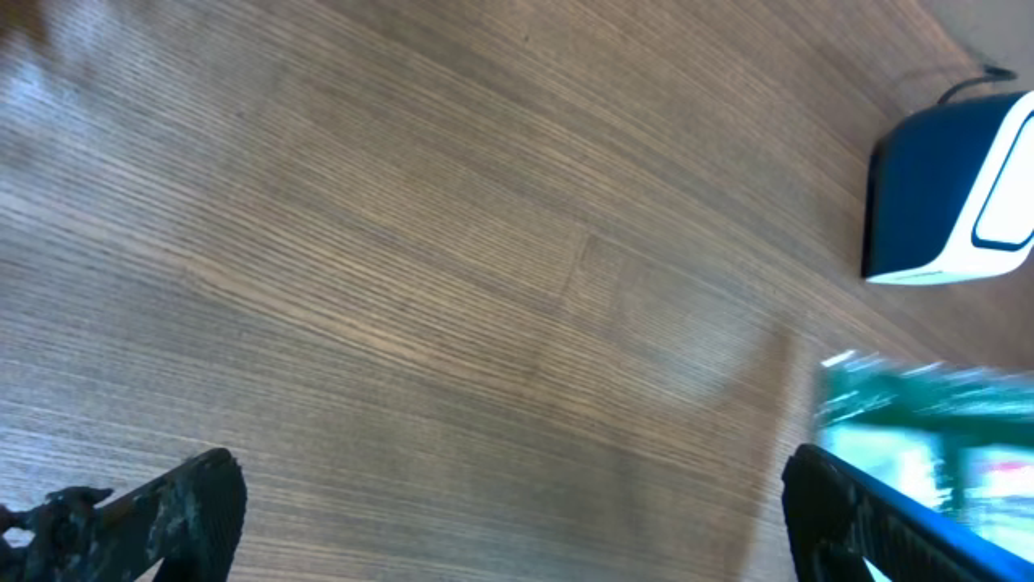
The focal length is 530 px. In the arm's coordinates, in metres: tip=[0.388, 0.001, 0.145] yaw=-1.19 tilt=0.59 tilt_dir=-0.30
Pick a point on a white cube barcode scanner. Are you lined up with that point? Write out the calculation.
White cube barcode scanner: pixel (949, 207)
Spot straight below the gripper: (380, 362)
Offset right in the picture ≈ 0.328 m
Offset up in the picture ≈ 0.086 m
Picture right, in the arm's axes = (cos(yaw), sin(yaw)) = (cos(-1.19), sin(-1.19)) = (0.372, -0.928)
Picture up, in the arm's axes = (-sin(yaw), cos(yaw)) = (0.928, 0.372)
Move = offset right × picture right + offset up × picture up = 0.328 × (0.372, -0.928) + 0.086 × (0.928, 0.372) = (0.202, -0.272) m
Target = tip + move = (0.388, 0.001) + (0.202, -0.272) = (0.590, -0.271) m
Length of the move = √(0.202² + (-0.272)²) = 0.339 m
Lined up (within 0.02 m)? 0.339 ≥ 0.02, so no
